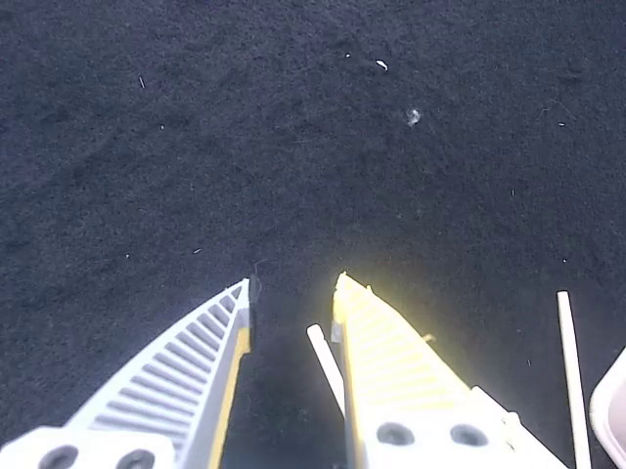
How far into the scene is pixel (219, 60), counting from the camera? Use inches. Format: JSON
Answer:
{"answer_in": 8.3}
How far into the scene is pixel (358, 56), counting from the camera? Use inches. Format: JSON
Answer:
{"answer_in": 9.2}
How far into the scene is pixel (561, 322), counting from the camera? Use inches. Format: JSON
Answer:
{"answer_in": 8.8}
How far into the scene is pixel (425, 150), counting from the camera? Use inches. Format: JSON
Answer:
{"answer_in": 9.0}
How far into the scene is pixel (602, 414), counting from the camera? Use inches. Format: JSON
Answer:
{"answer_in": 8.4}
